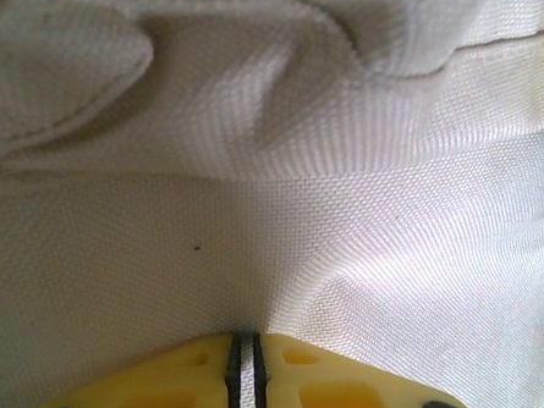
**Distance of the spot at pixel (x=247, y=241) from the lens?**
8.8 cm.

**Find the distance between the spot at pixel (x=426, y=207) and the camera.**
10.1 cm.

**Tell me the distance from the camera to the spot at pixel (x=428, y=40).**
6.8 cm.

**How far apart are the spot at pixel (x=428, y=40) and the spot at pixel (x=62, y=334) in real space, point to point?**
7.5 cm.

